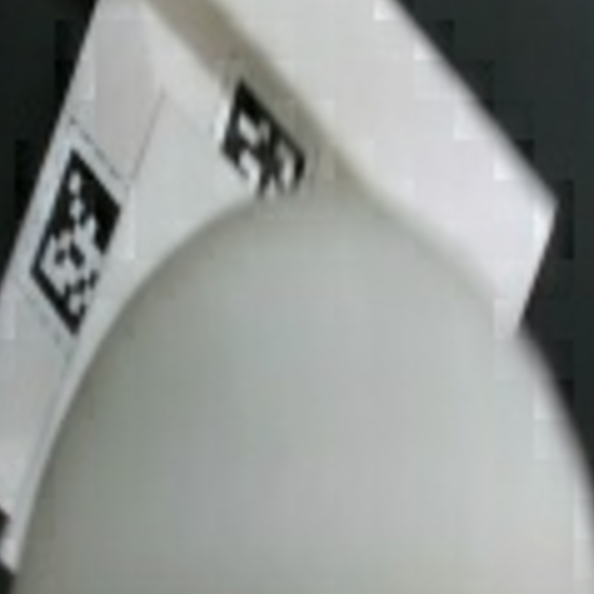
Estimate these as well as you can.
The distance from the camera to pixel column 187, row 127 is 14.1 centimeters.
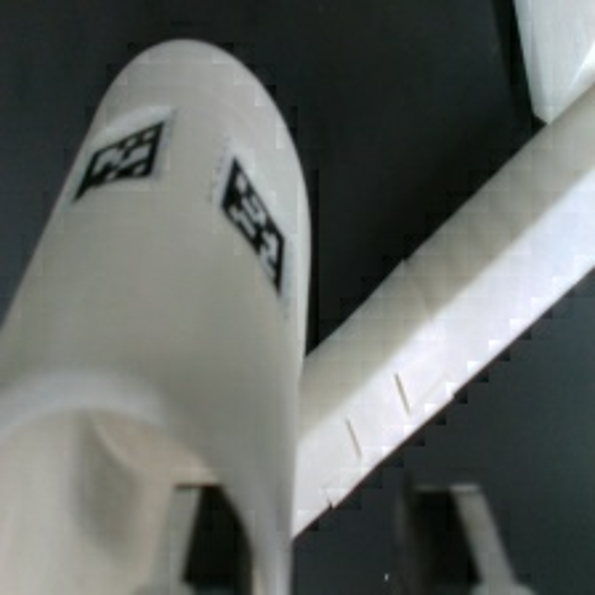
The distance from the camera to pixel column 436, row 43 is 15.2 centimeters.
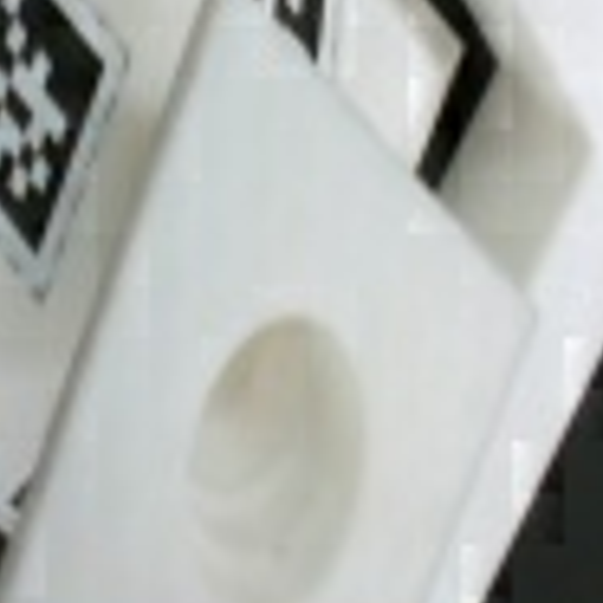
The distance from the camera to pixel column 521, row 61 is 19.1 centimeters.
